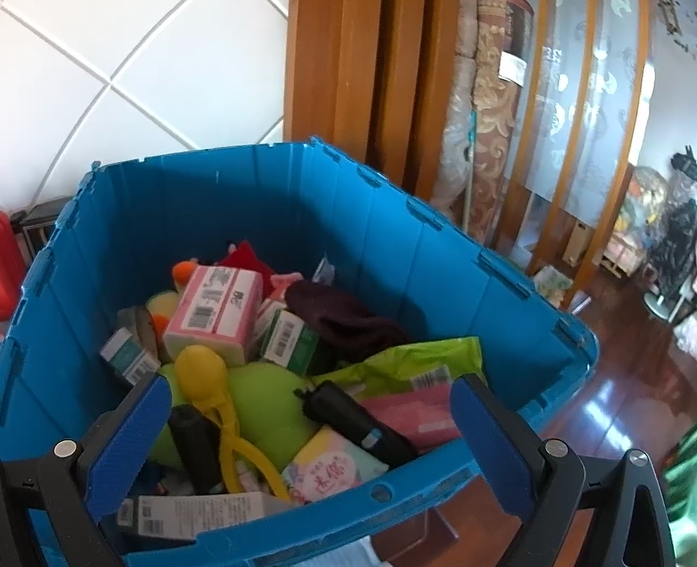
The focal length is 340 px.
**distance from camera to point (295, 90)? In inches, please. Spell it out.**
Twenty-seven inches

**distance from camera to point (304, 440)? In inches, please. Spell it out.**
Eleven inches

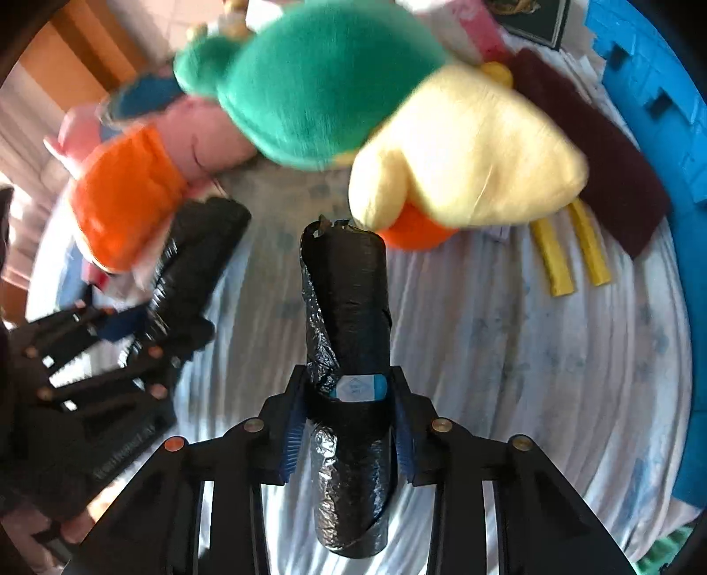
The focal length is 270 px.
**distance from camera to point (534, 152)? In inches, please. Spell it out.**
Three inches

**distance from camera to point (302, 113)? In inches, please. Spell it out.**
Three inches

